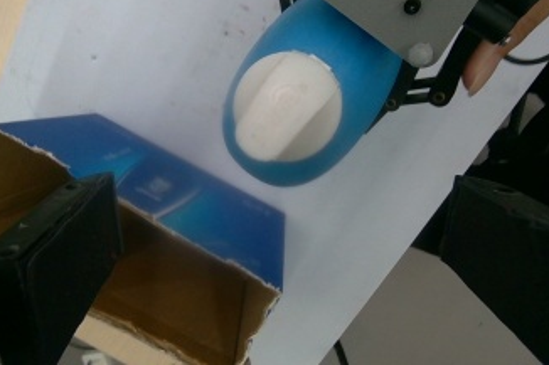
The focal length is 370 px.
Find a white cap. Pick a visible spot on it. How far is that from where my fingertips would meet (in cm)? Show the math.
Where the fingertips would meet: at (274, 187), depth ≈ 11.4 cm
White cap: at (288, 93), depth ≈ 10.2 cm
Ahead = object depth - fingertip depth = 10.2 - 11.4 = -1.2 cm
Right of the fingertips ≈ 0.3 cm
Down from the fingertips ≈ -2.7 cm
Distance = √(ahead² + right² + down²) = √((-1.2)² + 0.3² + (-2.7)²) = 3.0 cm
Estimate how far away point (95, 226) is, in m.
0.08
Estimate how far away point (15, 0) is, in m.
0.41
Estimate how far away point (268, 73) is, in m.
0.11
